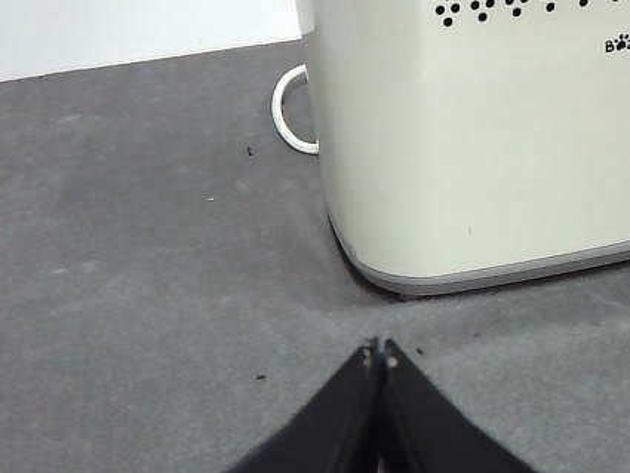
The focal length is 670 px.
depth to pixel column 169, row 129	57.9 centimetres
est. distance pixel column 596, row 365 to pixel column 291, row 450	23.7 centimetres
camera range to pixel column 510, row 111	27.2 centimetres
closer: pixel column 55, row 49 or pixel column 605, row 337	Pixel column 605, row 337
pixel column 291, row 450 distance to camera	9.0 centimetres
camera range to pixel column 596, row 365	28.7 centimetres
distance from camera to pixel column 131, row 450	29.2 centimetres
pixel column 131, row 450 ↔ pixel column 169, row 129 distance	34.1 centimetres
